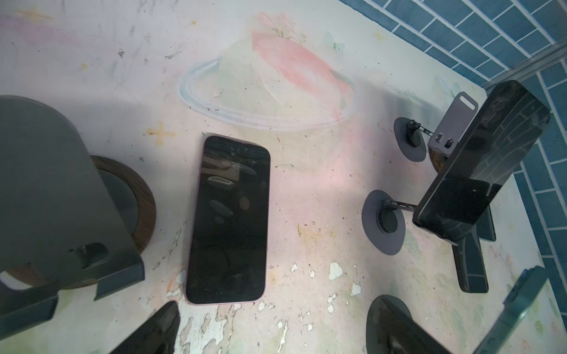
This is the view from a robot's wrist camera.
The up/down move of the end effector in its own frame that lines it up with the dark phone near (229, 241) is 34 millimetres down.
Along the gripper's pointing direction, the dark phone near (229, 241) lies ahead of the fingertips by 89 millimetres.
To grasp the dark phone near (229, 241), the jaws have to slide left.
